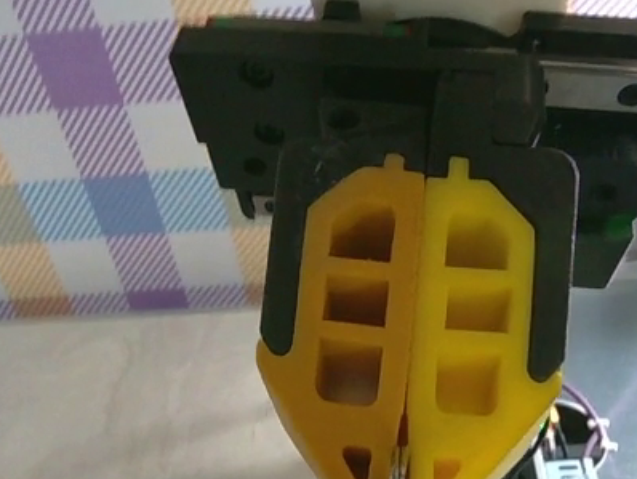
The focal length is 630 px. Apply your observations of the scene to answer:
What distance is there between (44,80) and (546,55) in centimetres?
77.3

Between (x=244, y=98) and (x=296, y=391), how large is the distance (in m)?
0.062

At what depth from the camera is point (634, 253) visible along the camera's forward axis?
30.52 inches

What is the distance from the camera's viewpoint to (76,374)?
756 mm

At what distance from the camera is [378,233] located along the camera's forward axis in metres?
0.113

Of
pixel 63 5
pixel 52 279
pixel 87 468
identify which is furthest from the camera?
pixel 52 279

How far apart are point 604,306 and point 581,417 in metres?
0.192

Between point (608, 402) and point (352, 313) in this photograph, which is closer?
point (352, 313)

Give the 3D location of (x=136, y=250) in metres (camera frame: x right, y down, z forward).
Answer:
(-0.247, 0.017, 0.896)

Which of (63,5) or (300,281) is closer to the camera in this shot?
(300,281)

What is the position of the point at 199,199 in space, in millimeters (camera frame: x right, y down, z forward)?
(-152, -50, 844)

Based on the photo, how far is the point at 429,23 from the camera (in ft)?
0.434

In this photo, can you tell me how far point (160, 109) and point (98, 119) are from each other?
80 mm

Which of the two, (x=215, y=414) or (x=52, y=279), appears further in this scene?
(x=52, y=279)

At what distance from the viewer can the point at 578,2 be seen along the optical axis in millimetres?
661

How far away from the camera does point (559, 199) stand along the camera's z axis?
0.348 ft

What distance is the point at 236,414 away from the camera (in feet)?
2.147

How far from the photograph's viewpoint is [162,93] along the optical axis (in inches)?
30.68

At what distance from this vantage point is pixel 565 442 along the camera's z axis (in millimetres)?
551

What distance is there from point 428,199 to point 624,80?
0.051m

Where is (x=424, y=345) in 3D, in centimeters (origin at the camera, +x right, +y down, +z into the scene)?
(1.7, 1.7, 10.1)

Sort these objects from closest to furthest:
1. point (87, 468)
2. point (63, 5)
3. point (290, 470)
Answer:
1. point (290, 470)
2. point (87, 468)
3. point (63, 5)

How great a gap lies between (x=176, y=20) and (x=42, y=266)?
41.2 cm
